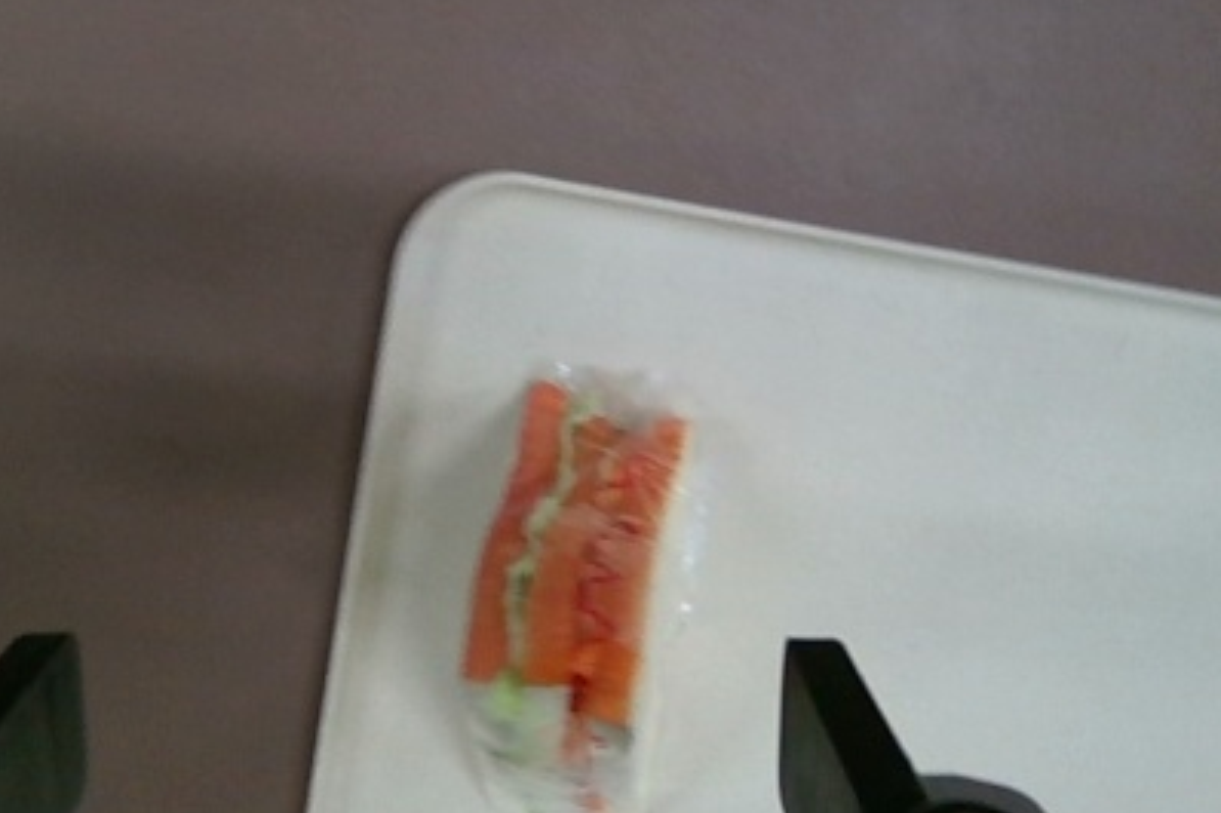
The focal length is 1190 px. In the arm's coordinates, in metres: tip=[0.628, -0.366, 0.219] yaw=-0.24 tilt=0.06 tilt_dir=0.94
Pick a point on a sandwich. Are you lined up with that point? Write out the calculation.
Sandwich: at (584, 596)
Where the gripper would land: (473, 366)
Offset right in the picture: about 0.032 m
Offset up in the picture: about -0.063 m
Picture right, in the arm's axes = (cos(yaw), sin(yaw)) = (cos(-0.24), sin(-0.24)) = (0.971, -0.238)
Picture up, in the arm's axes = (-sin(yaw), cos(yaw)) = (0.238, 0.971)
Move = offset right * picture right + offset up * picture up = 0.032 * (0.971, -0.238) + (-0.063) * (0.238, 0.971) = (0.016, -0.069) m
Goal = tip + move = (0.628, -0.366) + (0.016, -0.069) = (0.644, -0.435) m
Length of the move = sqrt(0.016^2 + (-0.069)^2) = 0.071 m
Lined up (within 0.02 m)? 0.071 >= 0.02, so no
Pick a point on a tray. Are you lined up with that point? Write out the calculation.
Tray: at (1072, 504)
Where the gripper would land: (473, 366)
Offset right in the picture: about 0.192 m
Offset up in the picture: about -0.050 m
Picture right, in the arm's axes = (cos(yaw), sin(yaw)) = (cos(-0.24), sin(-0.24)) = (0.971, -0.238)
Picture up, in the arm's axes = (-sin(yaw), cos(yaw)) = (0.238, 0.971)
Move = offset right * picture right + offset up * picture up = 0.192 * (0.971, -0.238) + (-0.050) * (0.238, 0.971) = (0.175, -0.094) m
Goal = tip + move = (0.628, -0.366) + (0.175, -0.094) = (0.803, -0.460) m
Length of the move = sqrt(0.175^2 + (-0.094)^2) = 0.199 m
Lined up (within 0.02 m)? 0.199 >= 0.02, so no
